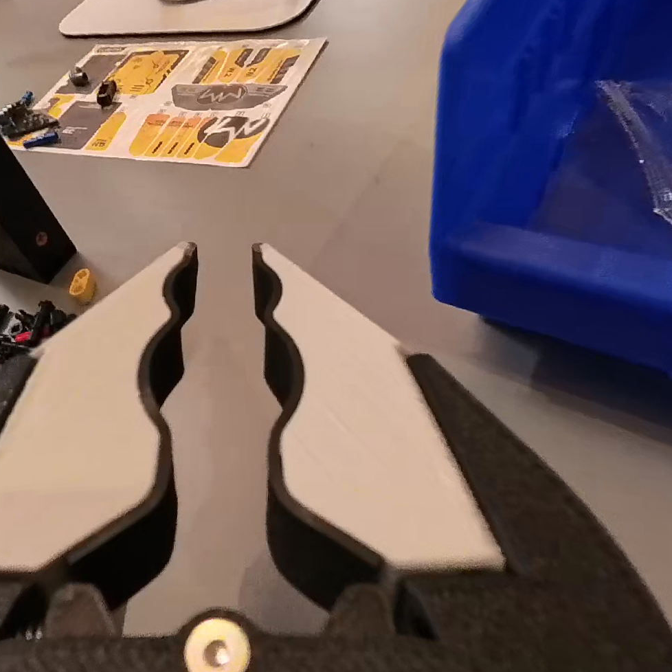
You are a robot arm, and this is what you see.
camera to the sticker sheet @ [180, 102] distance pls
Its depth is about 32.4 centimetres.

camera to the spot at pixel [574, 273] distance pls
Its depth is about 15.1 centimetres.

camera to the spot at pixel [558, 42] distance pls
Its depth is about 19.9 centimetres.

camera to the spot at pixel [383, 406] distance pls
Its depth is about 8.9 centimetres.

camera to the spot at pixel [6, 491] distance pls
Its depth is about 6.6 centimetres.

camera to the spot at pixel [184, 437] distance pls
Its depth is about 19.1 centimetres.

